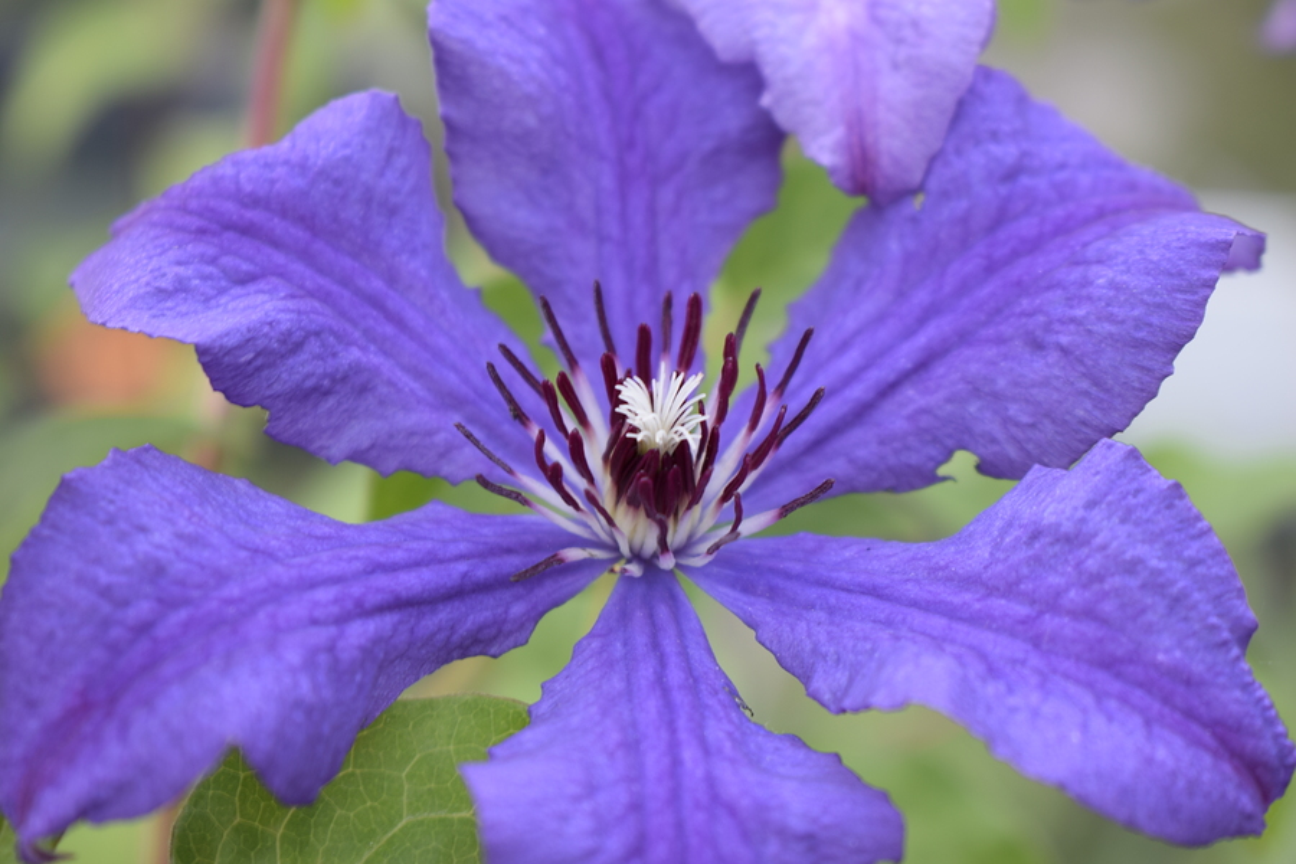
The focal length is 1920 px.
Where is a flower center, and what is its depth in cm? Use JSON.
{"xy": [648, 447], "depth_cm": 18.7}
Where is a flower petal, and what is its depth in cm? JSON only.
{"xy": [1000, 307], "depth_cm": 18.7}
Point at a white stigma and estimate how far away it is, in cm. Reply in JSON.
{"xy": [663, 411], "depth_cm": 18.7}
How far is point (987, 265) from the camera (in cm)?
19.0
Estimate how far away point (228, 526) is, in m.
0.165
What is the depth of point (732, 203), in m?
0.203
